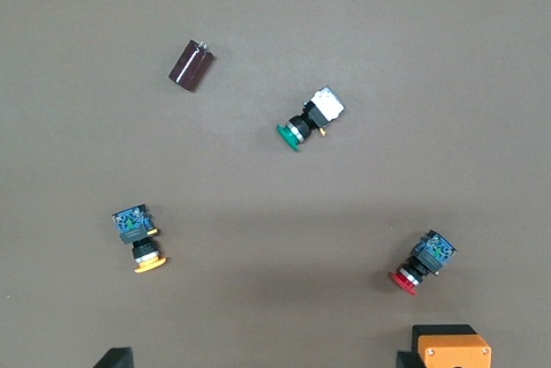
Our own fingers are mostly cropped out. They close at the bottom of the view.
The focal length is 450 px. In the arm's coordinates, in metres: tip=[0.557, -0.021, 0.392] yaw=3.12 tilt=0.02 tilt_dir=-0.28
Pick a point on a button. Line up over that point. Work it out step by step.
Button: pixel (141, 240)
Where the gripper would land: (291, 210)
Error right in the image ≈ -0.180 m
Error up in the image ≈ -0.031 m
Image right, in the arm's axes = (cos(yaw), sin(yaw)) = (cos(3.12), sin(3.12)) = (-1.000, 0.022)
Image up, in the arm's axes = (-sin(yaw), cos(yaw)) = (-0.022, -1.000)
Move = error right × image right + error up × image up = -0.180 × (-1.000, 0.022) + (-0.031) × (-0.022, -1.000) = (0.181, 0.027) m
Goal = tip + move = (0.557, -0.021) + (0.181, 0.027) = (0.738, 0.006) m
Distance to move = √(0.181² + 0.027²) = 0.183 m
Already lined up (within 0.02 m)? 0.183 ≥ 0.02, so no
